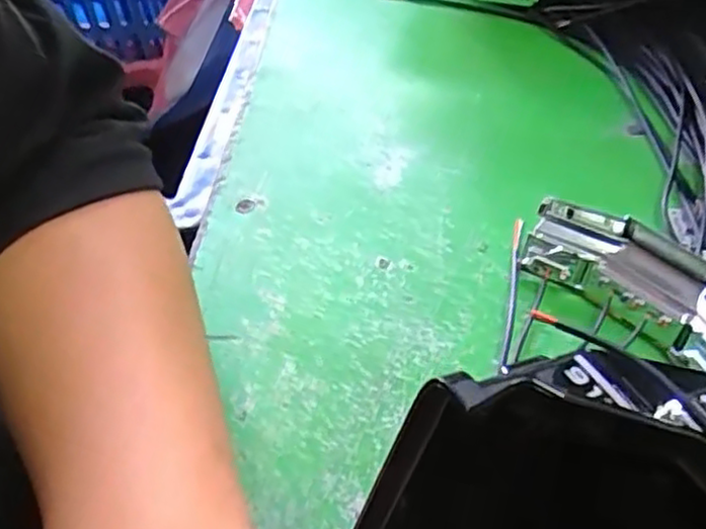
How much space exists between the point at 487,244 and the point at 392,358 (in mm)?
75

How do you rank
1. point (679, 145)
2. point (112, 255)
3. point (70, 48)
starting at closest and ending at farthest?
point (112, 255) < point (70, 48) < point (679, 145)

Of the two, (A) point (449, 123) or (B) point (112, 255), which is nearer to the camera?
(B) point (112, 255)

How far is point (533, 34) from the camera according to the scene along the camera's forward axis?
43.7cm

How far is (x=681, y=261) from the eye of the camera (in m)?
0.280

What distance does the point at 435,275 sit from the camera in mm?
317

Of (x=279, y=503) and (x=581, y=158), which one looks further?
(x=581, y=158)

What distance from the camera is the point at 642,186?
0.342 m

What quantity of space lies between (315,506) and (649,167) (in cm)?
22.5

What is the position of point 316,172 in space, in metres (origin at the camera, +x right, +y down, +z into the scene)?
(-0.019, -0.048, 0.375)

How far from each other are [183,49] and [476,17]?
61.4cm

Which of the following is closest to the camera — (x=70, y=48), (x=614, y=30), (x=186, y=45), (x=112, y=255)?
(x=112, y=255)

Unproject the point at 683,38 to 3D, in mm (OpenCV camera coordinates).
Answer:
(196, -134, 428)

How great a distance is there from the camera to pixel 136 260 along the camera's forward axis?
0.801 feet

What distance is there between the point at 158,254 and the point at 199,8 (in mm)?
729

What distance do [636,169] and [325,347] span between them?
0.176m

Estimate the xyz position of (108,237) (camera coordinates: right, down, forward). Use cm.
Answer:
(-8.2, -0.9, 24.4)

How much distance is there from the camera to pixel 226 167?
376 mm

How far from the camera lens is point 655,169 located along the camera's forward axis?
0.346 meters

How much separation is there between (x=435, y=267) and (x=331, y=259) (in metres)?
0.047

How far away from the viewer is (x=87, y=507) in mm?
182

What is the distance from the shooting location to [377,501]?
16.9 cm

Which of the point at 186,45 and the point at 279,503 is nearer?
the point at 279,503
